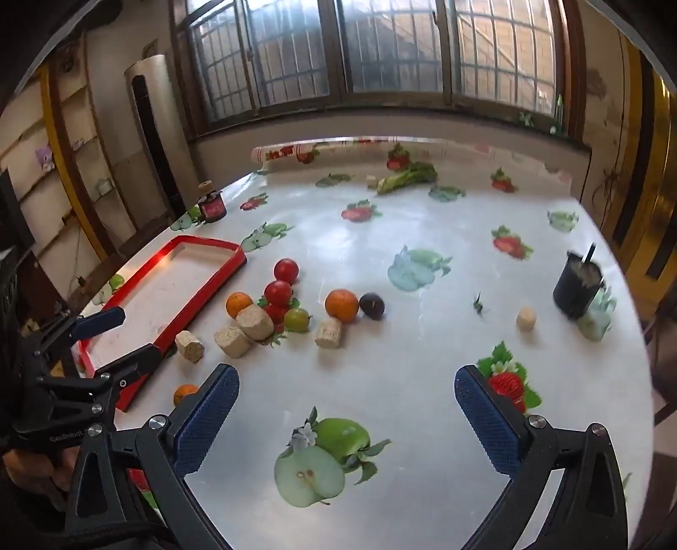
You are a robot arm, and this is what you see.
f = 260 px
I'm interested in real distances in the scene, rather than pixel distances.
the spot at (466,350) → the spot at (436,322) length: 0.047 m
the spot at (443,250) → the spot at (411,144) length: 0.367 m
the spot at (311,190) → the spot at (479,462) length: 0.577 m
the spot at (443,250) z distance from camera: 0.353 m
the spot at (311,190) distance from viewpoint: 0.560 m
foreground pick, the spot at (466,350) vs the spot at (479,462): the spot at (479,462)
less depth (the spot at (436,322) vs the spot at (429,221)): the spot at (436,322)
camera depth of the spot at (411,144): 0.558 m
